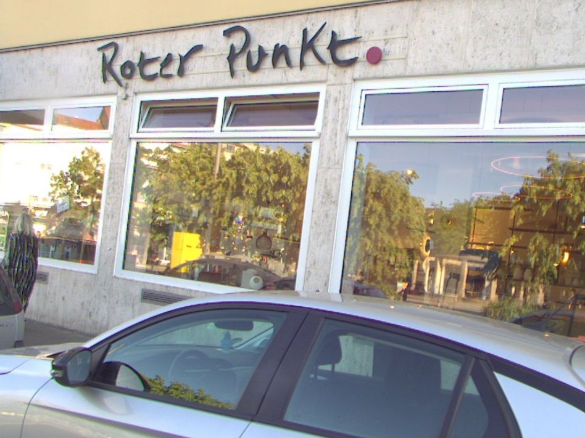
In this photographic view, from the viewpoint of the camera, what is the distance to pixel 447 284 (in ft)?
38.5

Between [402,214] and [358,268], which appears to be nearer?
[358,268]

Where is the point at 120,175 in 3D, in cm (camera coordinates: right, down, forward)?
(-252, -60, 913)

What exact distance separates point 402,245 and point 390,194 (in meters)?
5.40

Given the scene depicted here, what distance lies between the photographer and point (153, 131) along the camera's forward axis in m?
8.89

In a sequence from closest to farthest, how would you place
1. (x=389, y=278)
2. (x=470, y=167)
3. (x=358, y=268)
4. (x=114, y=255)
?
(x=358, y=268), (x=114, y=255), (x=470, y=167), (x=389, y=278)

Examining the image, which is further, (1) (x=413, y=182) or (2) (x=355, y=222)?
(1) (x=413, y=182)

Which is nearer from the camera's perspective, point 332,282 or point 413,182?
point 332,282

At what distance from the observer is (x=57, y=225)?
34.3 ft

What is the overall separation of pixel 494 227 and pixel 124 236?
14238 mm

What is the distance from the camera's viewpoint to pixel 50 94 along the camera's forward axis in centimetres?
1024

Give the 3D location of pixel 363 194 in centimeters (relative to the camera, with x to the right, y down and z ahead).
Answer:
(86, -28, 741)

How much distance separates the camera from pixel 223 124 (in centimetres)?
825

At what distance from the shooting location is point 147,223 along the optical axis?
30.8 ft

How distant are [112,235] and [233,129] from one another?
2.51 metres

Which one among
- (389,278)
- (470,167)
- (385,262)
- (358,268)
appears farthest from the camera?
(385,262)

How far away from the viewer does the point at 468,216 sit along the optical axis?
1171 centimetres

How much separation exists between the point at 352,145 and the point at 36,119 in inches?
296

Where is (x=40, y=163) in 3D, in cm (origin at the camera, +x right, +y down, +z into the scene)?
(-481, -99, 1203)

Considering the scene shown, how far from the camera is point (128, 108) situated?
9.19 metres

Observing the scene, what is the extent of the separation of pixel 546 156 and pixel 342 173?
7.50 feet

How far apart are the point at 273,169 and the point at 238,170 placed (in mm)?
1548

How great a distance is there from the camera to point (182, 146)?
8.71 meters
